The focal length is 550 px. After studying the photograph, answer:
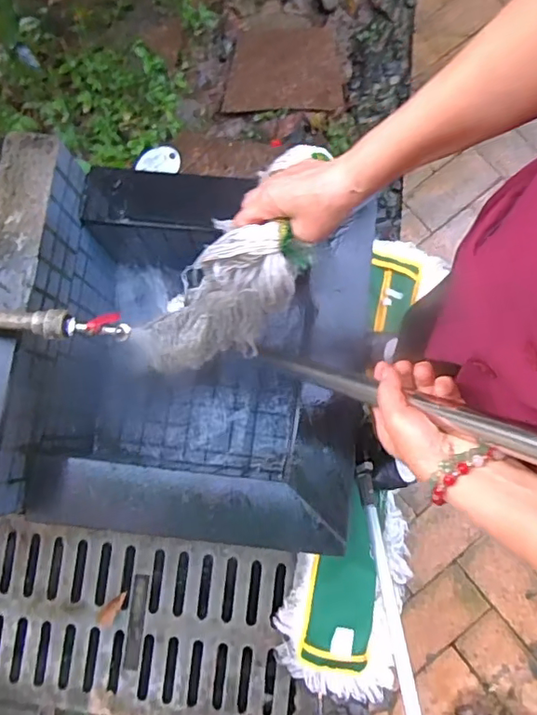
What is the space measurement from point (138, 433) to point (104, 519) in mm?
346

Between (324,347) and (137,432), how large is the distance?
18.26 inches

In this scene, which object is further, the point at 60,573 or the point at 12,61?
the point at 60,573

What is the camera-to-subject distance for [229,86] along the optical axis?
1.38m

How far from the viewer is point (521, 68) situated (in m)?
0.34

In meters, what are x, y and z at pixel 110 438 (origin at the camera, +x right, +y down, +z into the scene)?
(-0.357, 0.180, 1.246)

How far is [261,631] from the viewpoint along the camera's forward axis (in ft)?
3.93

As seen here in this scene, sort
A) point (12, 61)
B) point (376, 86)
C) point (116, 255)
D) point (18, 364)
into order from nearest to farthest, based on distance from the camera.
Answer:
point (18, 364)
point (12, 61)
point (116, 255)
point (376, 86)

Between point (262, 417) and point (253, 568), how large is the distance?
1.080 ft

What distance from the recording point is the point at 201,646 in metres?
1.19

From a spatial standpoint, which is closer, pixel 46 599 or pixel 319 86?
pixel 46 599

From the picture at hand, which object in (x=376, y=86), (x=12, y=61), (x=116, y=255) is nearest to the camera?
(x=12, y=61)

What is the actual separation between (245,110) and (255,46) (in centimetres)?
19.1

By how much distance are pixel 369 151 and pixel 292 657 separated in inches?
42.76

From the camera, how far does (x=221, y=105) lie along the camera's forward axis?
1.37 meters

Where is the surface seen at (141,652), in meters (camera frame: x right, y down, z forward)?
(-0.268, 0.620, 1.190)

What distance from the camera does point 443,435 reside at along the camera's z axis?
41.8 cm

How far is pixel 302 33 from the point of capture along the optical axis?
1.43m

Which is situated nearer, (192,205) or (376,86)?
(192,205)

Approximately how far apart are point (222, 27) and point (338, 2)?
32.6cm

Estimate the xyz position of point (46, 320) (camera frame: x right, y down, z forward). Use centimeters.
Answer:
(-30.0, -5.2, 73.9)

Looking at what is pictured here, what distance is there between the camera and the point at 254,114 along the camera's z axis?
137.6 cm

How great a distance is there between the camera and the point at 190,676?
118.1cm
